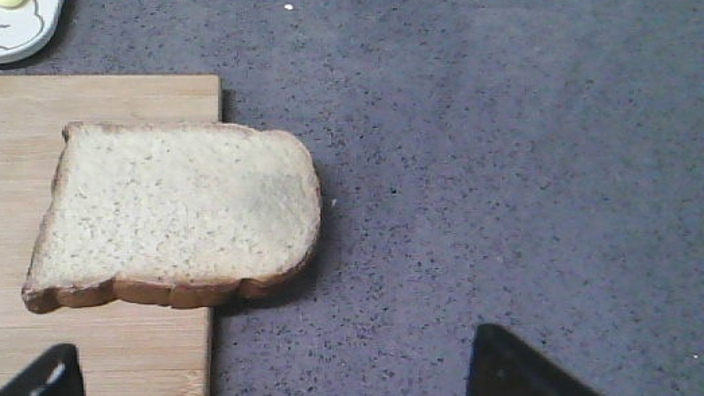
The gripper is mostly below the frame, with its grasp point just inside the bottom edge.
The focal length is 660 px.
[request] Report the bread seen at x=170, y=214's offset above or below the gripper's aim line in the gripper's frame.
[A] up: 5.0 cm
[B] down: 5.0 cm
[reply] B
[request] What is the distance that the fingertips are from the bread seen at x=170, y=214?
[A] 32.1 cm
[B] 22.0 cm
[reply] B
